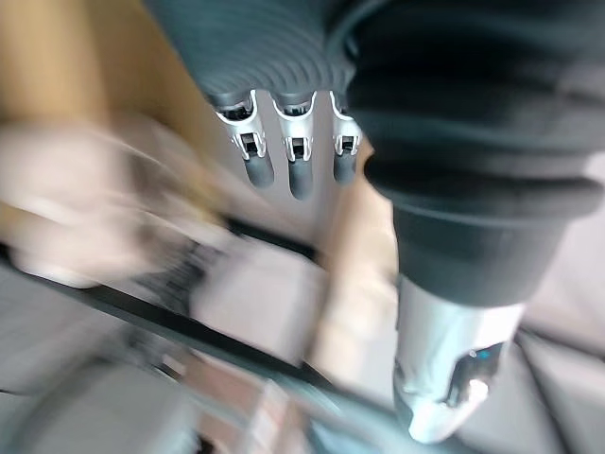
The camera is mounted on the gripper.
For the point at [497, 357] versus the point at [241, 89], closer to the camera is the point at [497, 357].
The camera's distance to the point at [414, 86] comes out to 4.7 centimeters.
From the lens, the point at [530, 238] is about 5.0 centimeters away.
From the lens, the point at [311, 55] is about 6.2 centimeters away.
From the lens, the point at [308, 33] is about 5.6 centimeters away.
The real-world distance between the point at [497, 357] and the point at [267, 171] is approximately 15.7 centimeters.
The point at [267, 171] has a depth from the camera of 18.5 centimeters.
